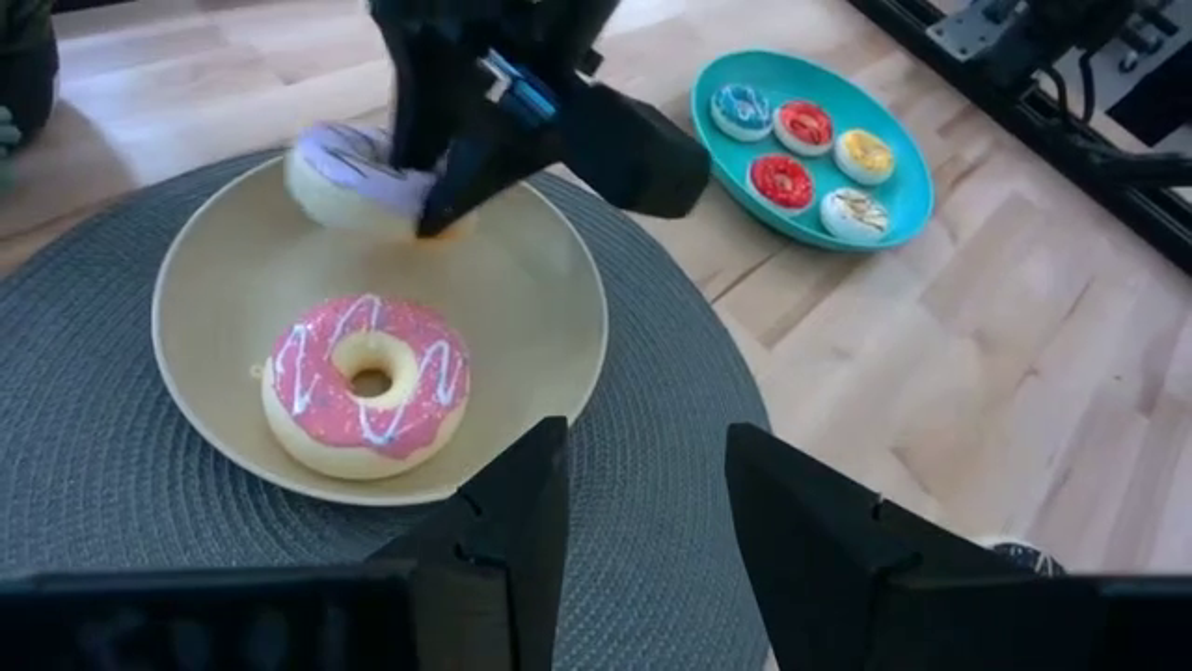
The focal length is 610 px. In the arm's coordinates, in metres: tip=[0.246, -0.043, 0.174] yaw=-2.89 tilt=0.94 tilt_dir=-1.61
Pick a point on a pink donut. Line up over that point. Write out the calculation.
Pink donut: at (358, 437)
Spot straight below the gripper: (470, 588)
Error right in the image ≈ -0.055 m
Error up in the image ≈ 0.048 m
Image right, in the arm's axes = (cos(yaw), sin(yaw)) = (cos(-2.89), sin(-2.89)) = (-0.969, -0.249)
Image up, in the arm's axes = (-sin(yaw), cos(yaw)) = (0.249, -0.969)
Move = error right × image right + error up × image up = -0.055 × (-0.969, -0.249) + 0.048 × (0.249, -0.969) = (0.065, -0.033) m
Goal = tip + move = (0.246, -0.043) + (0.065, -0.033) = (0.311, -0.076) m
Length of the move = √(0.065² + (-0.033)²) = 0.073 m
Lined up before moving (within 0.02 m)? 0.073 ≥ 0.02, so no
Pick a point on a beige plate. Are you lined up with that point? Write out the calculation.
Beige plate: at (254, 263)
Spot straight below the gripper: (470, 588)
Error right in the image ≈ -0.116 m
Error up in the image ≈ 0.129 m
Image right, in the arm's axes = (cos(yaw), sin(yaw)) = (cos(-2.89), sin(-2.89)) = (-0.969, -0.249)
Image up, in the arm's axes = (-sin(yaw), cos(yaw)) = (0.249, -0.969)
Move = error right × image right + error up × image up = -0.116 × (-0.969, -0.249) + 0.129 × (0.249, -0.969) = (0.145, -0.096) m
Goal = tip + move = (0.246, -0.043) + (0.145, -0.096) = (0.391, -0.139) m
Length of the move = √(0.145² + (-0.096)²) = 0.174 m
Lined up (within 0.02 m)? 0.174 ≥ 0.02, so no
